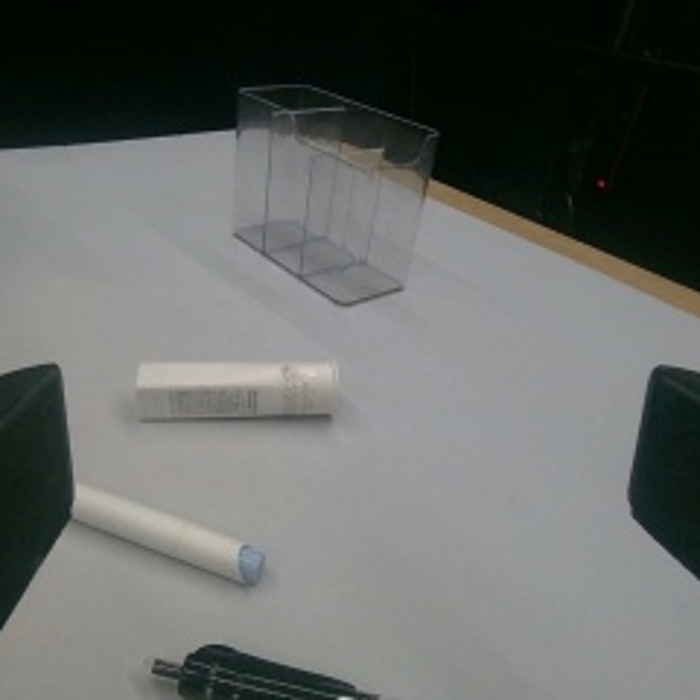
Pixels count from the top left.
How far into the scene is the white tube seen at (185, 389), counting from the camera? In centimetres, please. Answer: 27.3cm
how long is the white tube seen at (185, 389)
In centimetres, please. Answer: 8.6cm
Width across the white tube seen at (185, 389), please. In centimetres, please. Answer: 2.3cm
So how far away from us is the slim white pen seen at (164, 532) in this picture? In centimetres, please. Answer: 21.6cm
